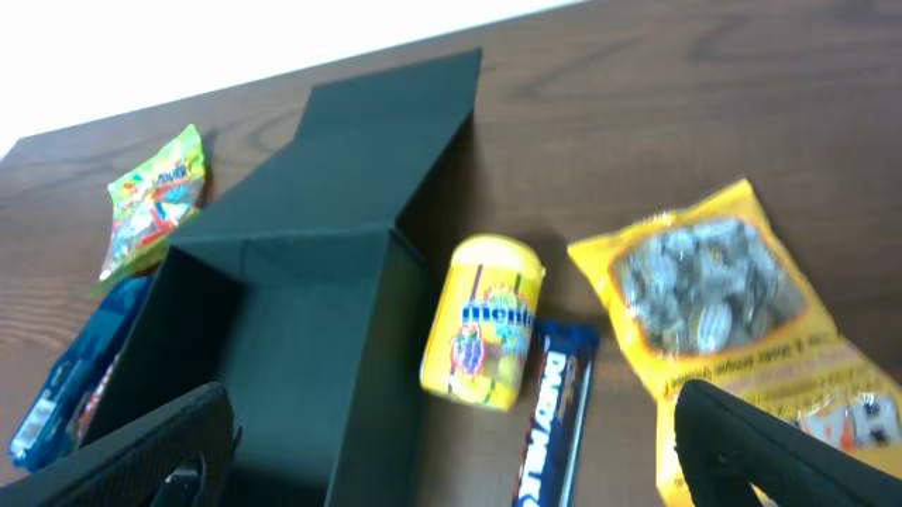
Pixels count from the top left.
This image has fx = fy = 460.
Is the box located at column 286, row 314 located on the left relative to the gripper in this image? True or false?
True.
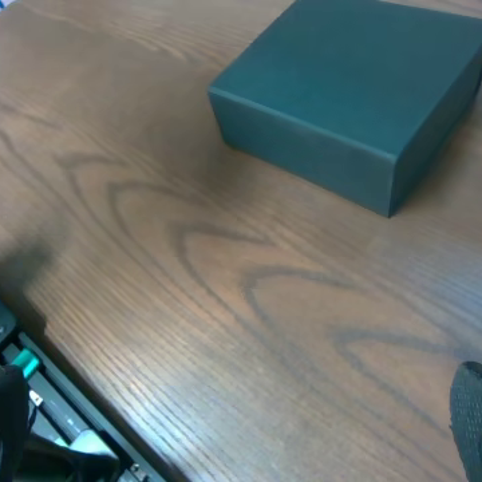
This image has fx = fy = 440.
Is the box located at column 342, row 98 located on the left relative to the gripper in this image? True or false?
False.
